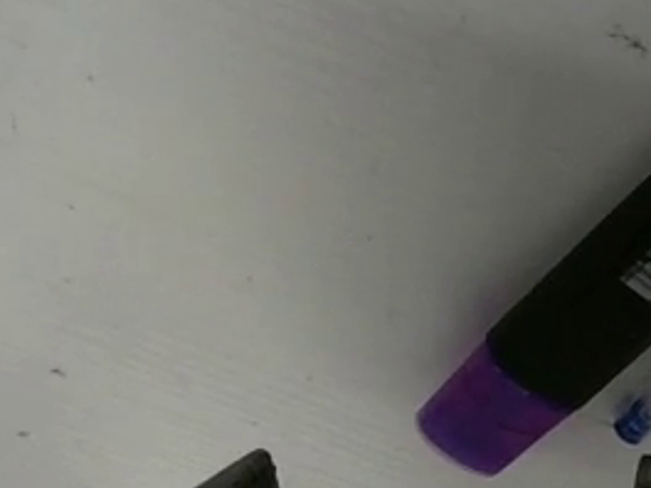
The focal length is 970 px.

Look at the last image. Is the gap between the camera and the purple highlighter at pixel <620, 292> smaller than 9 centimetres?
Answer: No
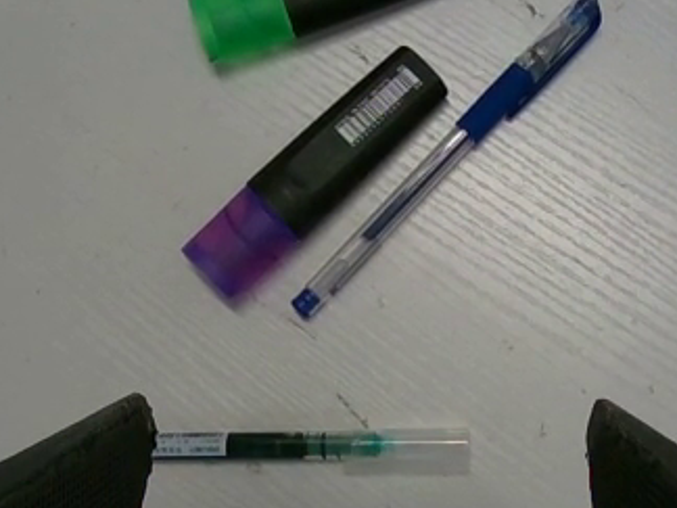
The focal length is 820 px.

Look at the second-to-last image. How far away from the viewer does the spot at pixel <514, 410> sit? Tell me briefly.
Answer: Close to 20.9 centimetres.
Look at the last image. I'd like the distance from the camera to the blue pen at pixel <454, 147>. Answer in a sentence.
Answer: Its depth is about 28.5 centimetres.
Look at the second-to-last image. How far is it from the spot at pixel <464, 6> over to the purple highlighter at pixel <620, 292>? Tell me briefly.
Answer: About 6.1 centimetres, straight-line.
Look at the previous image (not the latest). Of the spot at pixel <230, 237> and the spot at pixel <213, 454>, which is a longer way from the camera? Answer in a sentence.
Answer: The spot at pixel <213, 454> is the more distant one.
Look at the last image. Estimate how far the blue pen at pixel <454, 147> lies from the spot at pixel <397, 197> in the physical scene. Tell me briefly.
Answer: Estimated: 2.6 centimetres.
